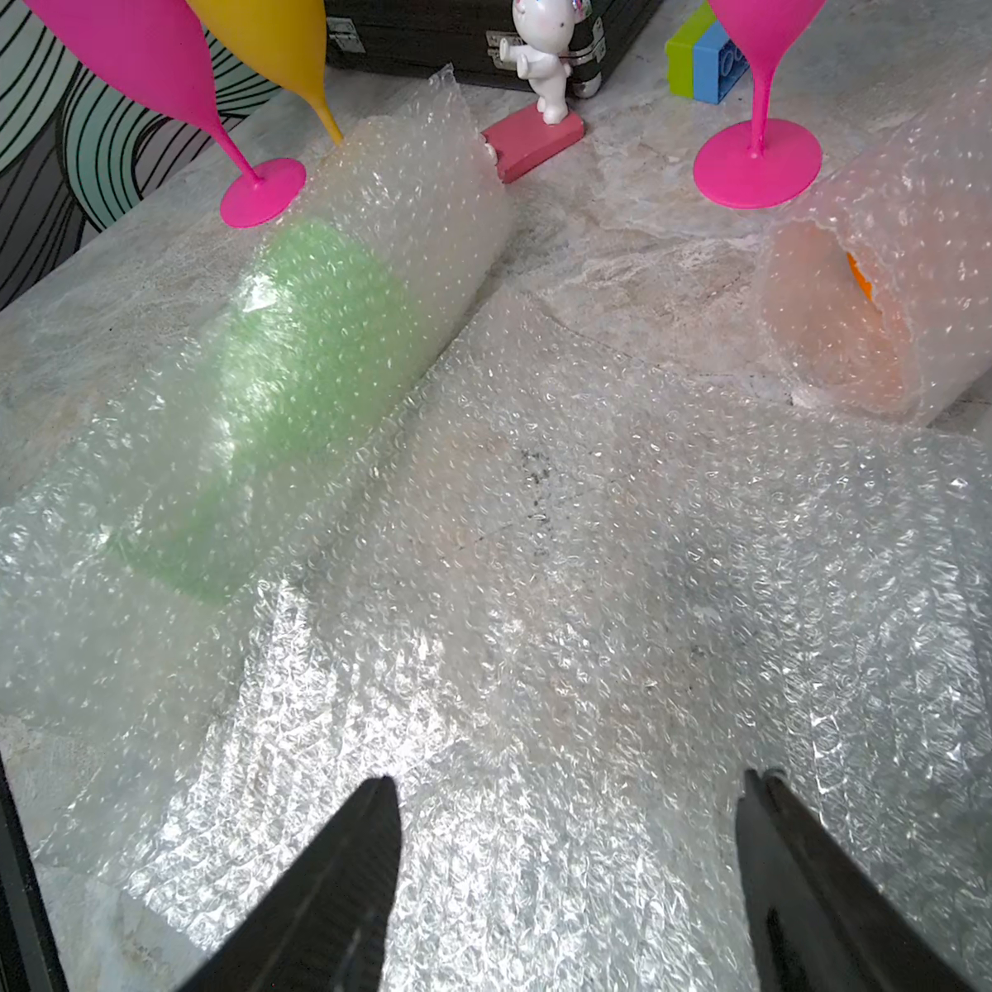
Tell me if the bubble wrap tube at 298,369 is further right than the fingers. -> nope
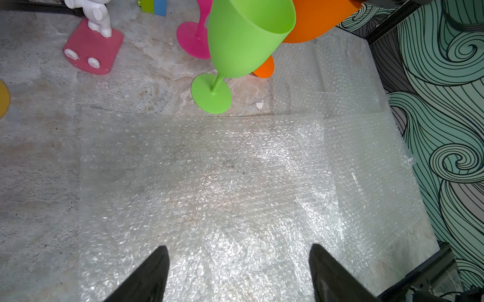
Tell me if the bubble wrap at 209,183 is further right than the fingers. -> nope
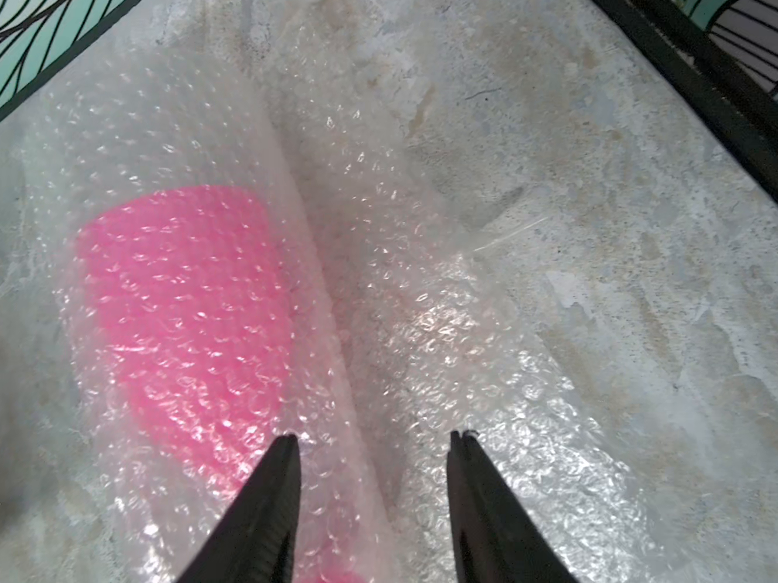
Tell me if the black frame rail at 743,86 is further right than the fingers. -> yep
